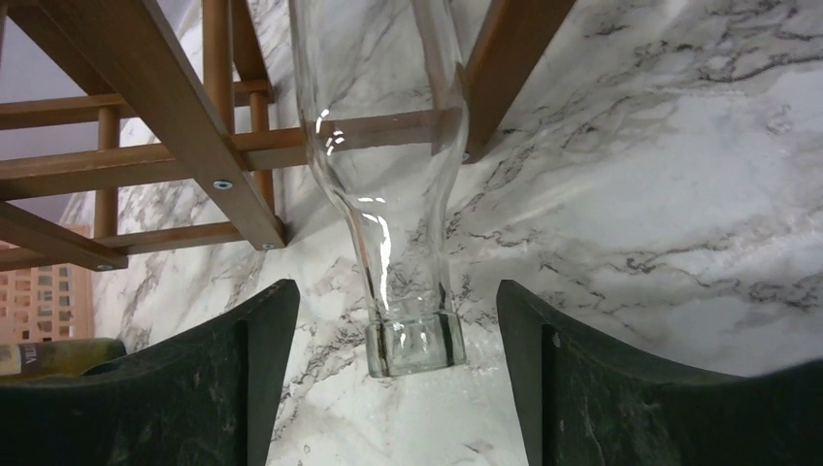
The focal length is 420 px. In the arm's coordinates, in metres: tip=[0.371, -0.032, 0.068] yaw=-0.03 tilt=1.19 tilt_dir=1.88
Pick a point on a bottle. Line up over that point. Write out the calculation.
Bottle: at (49, 358)
Where the gripper would land: (480, 295)
Gap right in the image ≈ -0.440 m
Gap up in the image ≈ -0.046 m
Image right, in the arm's axes = (cos(yaw), sin(yaw)) = (cos(-0.03), sin(-0.03)) = (1.000, -0.030)
Image up, in the arm's axes = (-sin(yaw), cos(yaw)) = (0.030, 1.000)
Move = gap right × image right + gap up × image up = -0.440 × (1.000, -0.030) + (-0.046) × (0.030, 1.000) = (-0.441, -0.033) m
Target = tip + move = (0.371, -0.032) + (-0.441, -0.033) = (-0.070, -0.065) m
Distance to move = √((-0.441)² + (-0.033)²) = 0.442 m
Lined up before the move (within 0.02 m)? 0.442 ≥ 0.02, so no
